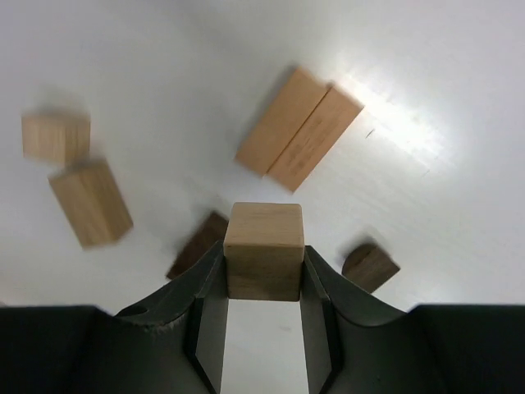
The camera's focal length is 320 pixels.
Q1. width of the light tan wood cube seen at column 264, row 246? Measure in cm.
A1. About 3.0 cm.

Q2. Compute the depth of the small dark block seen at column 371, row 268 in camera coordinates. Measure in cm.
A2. About 24.6 cm.

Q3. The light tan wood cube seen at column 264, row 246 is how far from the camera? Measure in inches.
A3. About 4.7 in.

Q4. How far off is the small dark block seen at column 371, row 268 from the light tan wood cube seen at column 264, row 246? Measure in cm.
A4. About 15.3 cm.

